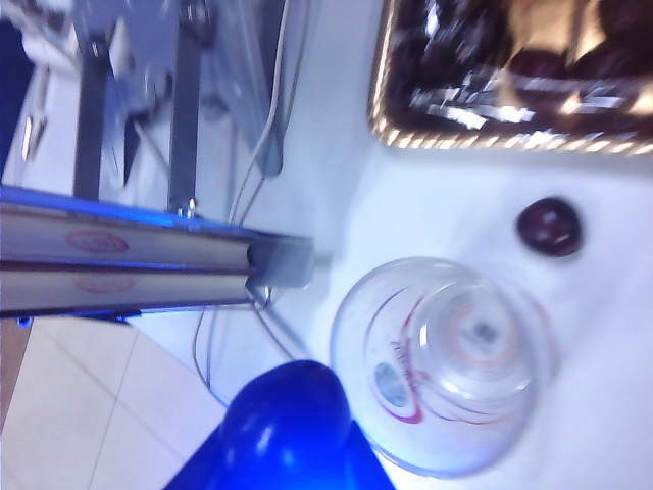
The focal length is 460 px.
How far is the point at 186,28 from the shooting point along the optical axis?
0.327 meters

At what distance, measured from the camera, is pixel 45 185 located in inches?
19.49

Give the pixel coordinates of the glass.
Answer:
(444, 362)

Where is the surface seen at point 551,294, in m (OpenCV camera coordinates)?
(0.110, 0.026, 0.235)

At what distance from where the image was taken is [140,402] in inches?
59.24

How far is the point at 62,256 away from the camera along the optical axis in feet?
0.649

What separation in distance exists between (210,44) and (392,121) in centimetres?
15.2

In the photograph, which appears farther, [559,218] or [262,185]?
[262,185]

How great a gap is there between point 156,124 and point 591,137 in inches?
13.19

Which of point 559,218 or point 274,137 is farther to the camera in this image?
point 274,137

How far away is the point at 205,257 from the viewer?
10.58 inches

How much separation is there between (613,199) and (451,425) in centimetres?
13.3

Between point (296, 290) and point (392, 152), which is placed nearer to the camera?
point (392, 152)

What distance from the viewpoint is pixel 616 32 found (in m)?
0.208

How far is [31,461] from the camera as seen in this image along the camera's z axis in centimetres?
181.6

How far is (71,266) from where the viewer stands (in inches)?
7.93

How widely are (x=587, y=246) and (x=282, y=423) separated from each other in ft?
0.650

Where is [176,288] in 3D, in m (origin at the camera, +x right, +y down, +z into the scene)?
(-0.084, 0.024, 0.250)
